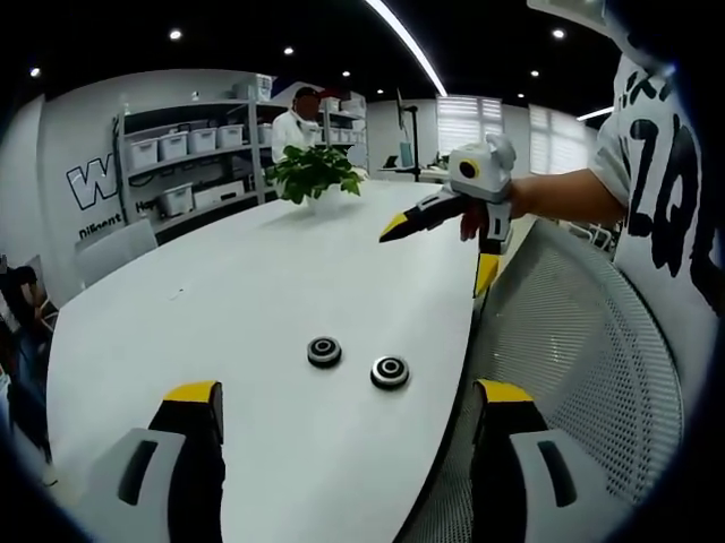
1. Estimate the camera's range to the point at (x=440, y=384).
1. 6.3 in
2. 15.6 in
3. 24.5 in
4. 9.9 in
4. 9.9 in
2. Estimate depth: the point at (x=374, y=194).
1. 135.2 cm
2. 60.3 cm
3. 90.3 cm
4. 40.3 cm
1. 135.2 cm
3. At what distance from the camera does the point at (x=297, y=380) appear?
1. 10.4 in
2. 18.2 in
1. 10.4 in
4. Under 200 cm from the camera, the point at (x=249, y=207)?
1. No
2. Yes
1. No
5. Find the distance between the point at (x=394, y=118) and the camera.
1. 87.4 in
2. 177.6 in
2. 177.6 in
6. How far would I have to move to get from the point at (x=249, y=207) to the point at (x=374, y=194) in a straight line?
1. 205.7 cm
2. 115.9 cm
1. 205.7 cm
